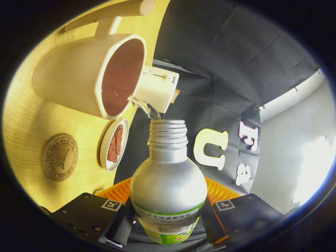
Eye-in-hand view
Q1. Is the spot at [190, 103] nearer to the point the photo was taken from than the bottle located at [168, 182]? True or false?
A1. false

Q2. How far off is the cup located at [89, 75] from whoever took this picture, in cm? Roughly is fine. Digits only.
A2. 4

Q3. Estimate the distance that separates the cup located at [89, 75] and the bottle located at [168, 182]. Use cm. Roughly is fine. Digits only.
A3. 9

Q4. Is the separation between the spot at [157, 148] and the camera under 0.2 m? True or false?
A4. true

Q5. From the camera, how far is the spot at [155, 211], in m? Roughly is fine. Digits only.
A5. 0.06

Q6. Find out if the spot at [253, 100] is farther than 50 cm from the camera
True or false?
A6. true

